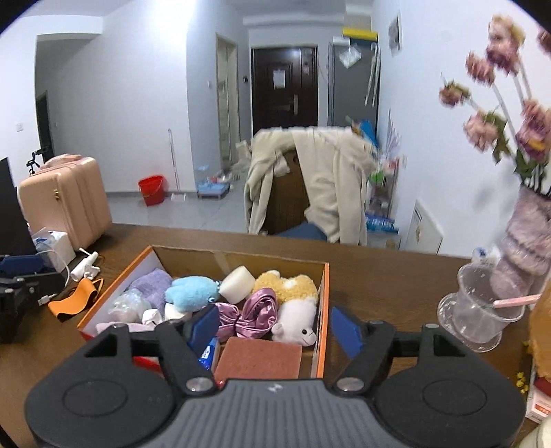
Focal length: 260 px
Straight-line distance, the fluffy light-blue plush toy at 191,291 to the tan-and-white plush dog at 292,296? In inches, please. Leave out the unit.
5.9
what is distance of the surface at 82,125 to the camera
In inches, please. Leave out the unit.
97.2
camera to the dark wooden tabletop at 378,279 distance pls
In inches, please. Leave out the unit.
18.2
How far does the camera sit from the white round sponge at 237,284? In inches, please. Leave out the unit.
15.2
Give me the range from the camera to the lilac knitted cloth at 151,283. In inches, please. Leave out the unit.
15.4
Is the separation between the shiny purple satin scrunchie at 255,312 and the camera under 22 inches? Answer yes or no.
yes
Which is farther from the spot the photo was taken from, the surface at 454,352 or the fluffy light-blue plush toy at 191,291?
fluffy light-blue plush toy at 191,291
